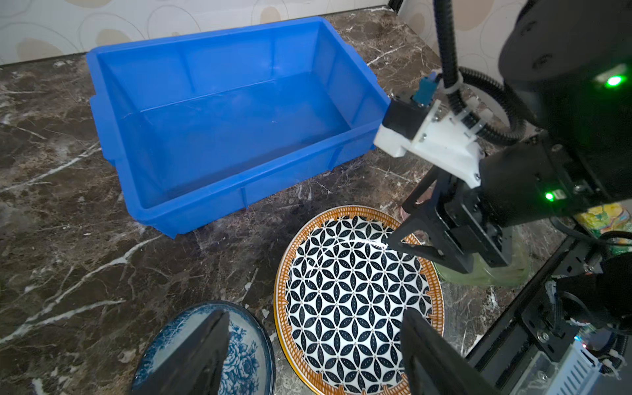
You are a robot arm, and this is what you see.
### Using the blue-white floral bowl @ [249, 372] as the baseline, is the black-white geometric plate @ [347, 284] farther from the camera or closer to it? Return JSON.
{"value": "farther"}

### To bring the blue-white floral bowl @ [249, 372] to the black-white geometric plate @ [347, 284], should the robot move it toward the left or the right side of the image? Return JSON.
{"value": "right"}

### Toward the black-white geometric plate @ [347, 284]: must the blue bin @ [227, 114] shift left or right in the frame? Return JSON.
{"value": "right"}

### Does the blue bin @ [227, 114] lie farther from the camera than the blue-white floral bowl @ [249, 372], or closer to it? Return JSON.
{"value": "farther"}

